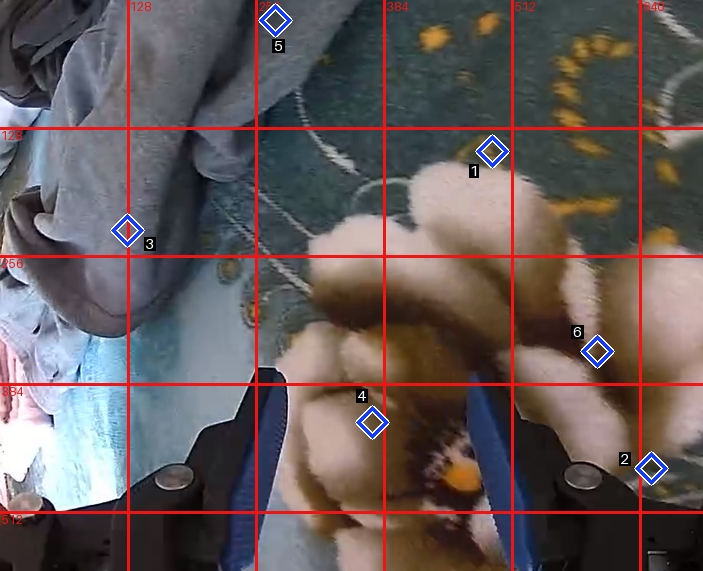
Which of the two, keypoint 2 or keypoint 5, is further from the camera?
Keypoint 5
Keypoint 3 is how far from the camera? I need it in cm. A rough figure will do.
Approx. 20 centimetres
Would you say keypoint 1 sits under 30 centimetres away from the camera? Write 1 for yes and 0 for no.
1
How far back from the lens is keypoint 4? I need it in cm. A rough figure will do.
Approx. 16 centimetres
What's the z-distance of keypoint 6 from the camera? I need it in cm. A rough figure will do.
Approx. 11 centimetres
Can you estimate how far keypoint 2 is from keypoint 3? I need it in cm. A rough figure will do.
Approx. 20 centimetres
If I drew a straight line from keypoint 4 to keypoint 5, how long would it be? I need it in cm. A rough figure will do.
Approx. 14 centimetres
